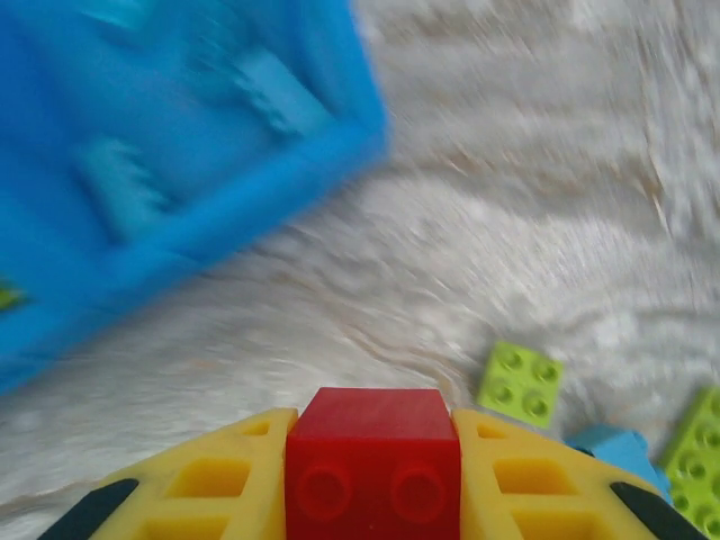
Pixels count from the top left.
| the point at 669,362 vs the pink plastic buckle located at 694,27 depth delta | No pink plastic buckle in this image. |
| sensor-to-point at 294,147 distance | 19.5 cm. |
| estimated 3D distance, the point at 122,425 to the red brick located at 371,422 | 19.8 cm. |
| depth reading for the point at 502,458 | 6.9 cm. |
